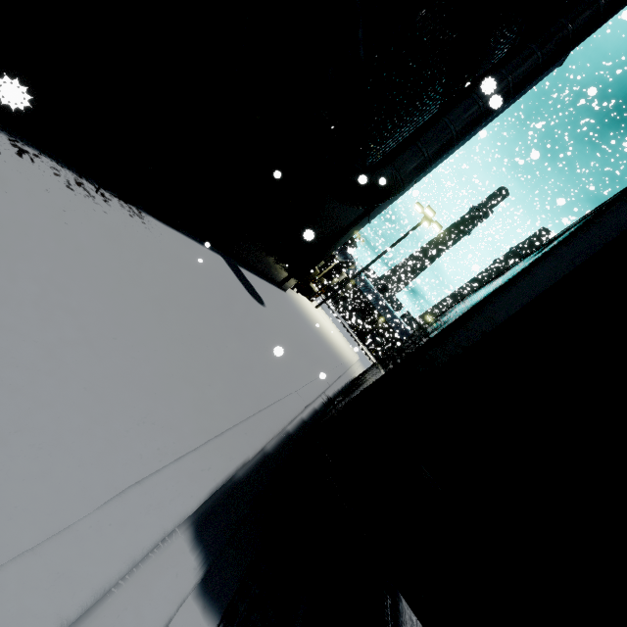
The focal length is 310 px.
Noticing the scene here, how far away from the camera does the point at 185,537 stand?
2.25 metres

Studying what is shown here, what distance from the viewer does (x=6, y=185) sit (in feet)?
9.59

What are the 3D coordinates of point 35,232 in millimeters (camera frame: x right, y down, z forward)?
(-2483, -723, 2803)

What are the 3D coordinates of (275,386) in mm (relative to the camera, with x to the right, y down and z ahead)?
(-628, 1215, 5219)

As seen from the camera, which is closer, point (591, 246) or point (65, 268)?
point (591, 246)

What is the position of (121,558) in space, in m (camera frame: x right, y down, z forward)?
(-0.99, 1.27, 1.62)

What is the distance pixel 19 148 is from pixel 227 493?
14.4 feet

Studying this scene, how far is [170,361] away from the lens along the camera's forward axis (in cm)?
321

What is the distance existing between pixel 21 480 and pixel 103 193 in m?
4.41

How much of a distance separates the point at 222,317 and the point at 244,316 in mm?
1105

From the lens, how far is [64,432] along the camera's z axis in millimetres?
1849

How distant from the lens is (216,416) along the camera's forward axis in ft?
10.6

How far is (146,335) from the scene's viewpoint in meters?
3.16

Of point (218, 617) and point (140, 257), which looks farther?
point (140, 257)

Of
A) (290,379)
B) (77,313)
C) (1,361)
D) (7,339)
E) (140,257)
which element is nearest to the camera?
(1,361)

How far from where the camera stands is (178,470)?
2314 millimetres

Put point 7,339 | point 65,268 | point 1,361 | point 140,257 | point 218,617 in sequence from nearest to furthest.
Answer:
point 1,361 → point 7,339 → point 218,617 → point 65,268 → point 140,257

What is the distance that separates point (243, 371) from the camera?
453cm

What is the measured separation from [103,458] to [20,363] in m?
0.77

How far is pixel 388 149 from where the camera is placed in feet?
32.8

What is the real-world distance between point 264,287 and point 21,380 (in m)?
8.84

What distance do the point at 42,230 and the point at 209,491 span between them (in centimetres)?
278

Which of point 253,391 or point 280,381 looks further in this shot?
point 280,381
